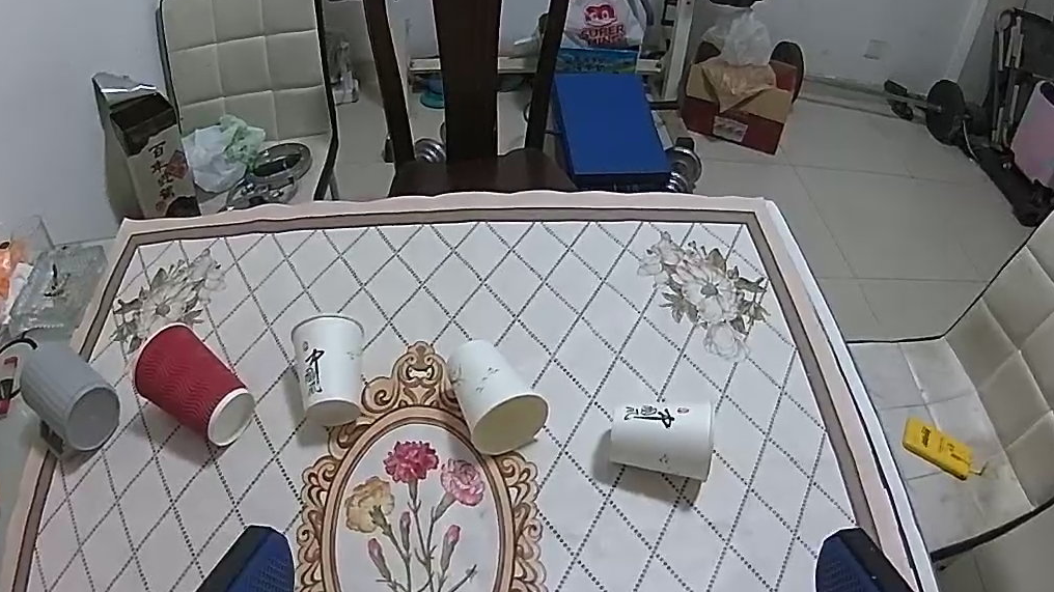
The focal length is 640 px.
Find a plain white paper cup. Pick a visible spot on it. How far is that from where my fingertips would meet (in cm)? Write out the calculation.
Where the fingertips would meet: pixel (558, 526), depth ≈ 12.9 cm
Plain white paper cup: pixel (503, 412), depth ≈ 54.0 cm
Forward = object depth - fingertip depth = 54.0 - 12.9 = 41.1 cm
Right of the fingertips ≈ -4.3 cm
Down from the fingertips ≈ 1.6 cm
Distance = √(forward² + right² + down²) = √(41.1² + (-4.3)² + 1.6²) = 41.4 cm
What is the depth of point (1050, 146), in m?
1.99
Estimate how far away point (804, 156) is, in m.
2.26
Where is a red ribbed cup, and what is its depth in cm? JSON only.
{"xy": [181, 373], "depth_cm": 52.2}
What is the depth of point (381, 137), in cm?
210.6
